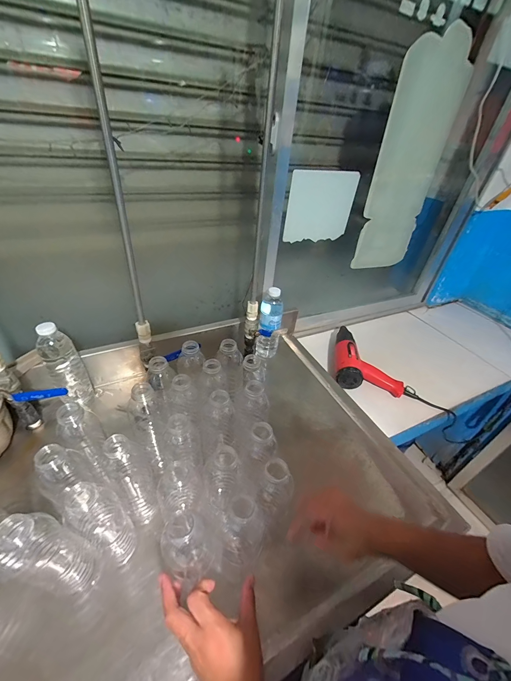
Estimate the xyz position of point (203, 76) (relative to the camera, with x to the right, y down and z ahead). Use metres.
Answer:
(-0.124, -0.629, 0.669)

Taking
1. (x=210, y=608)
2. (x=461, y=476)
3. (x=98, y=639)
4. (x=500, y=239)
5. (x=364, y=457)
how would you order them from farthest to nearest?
(x=461, y=476), (x=500, y=239), (x=364, y=457), (x=98, y=639), (x=210, y=608)

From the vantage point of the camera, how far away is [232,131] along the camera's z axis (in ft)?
2.453

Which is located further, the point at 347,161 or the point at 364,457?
the point at 347,161

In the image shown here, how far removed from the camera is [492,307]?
1.159 meters

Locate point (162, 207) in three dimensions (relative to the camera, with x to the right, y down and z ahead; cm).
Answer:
(-26.9, -38.3, 80.7)

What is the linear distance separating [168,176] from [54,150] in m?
0.252

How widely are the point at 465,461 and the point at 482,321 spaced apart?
0.772 meters

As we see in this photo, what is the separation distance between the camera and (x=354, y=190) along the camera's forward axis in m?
0.732

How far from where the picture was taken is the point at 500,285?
44.14 inches

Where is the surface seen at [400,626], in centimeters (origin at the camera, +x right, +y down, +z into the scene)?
(11.9, 23.4, 22.9)

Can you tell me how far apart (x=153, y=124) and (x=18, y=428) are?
75.9cm

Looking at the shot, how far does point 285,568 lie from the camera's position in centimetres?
44.8

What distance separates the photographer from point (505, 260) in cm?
109.0

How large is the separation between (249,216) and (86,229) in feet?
1.530

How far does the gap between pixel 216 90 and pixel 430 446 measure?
5.947 ft

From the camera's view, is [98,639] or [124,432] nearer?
[98,639]

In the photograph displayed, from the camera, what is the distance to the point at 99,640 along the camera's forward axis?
379mm

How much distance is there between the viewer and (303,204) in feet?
2.352

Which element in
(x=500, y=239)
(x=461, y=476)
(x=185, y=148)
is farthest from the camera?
(x=461, y=476)

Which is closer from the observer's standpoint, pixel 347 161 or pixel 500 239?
pixel 347 161

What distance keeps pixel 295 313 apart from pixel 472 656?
2.385 ft

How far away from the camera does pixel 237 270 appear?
2.550 ft
